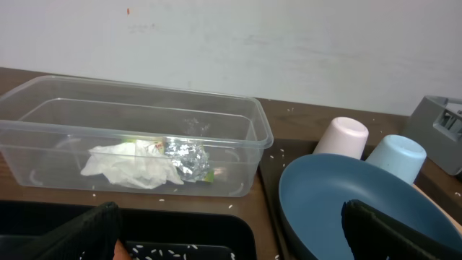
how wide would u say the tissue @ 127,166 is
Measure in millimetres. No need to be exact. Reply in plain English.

Somewhere near 96 millimetres.

